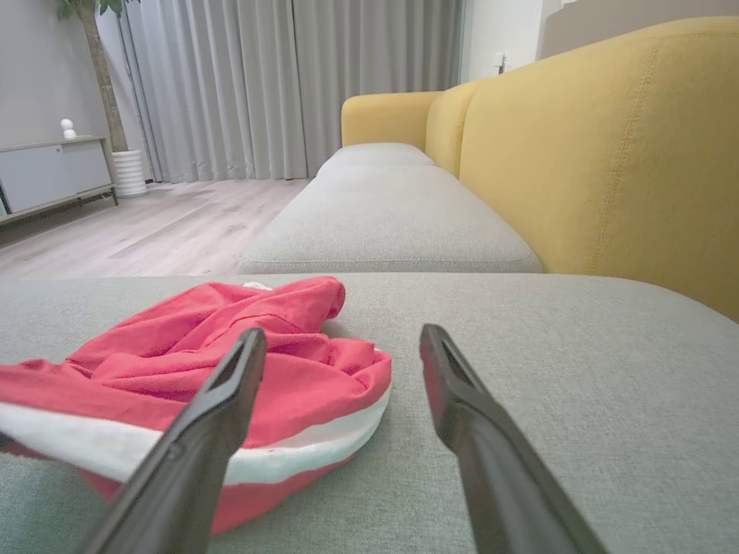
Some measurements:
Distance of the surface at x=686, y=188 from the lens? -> The depth is 55.0 centimeters.
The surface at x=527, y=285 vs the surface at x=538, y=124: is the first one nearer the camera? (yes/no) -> Yes
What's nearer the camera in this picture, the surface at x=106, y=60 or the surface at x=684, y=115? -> The surface at x=684, y=115 is the nearer one.
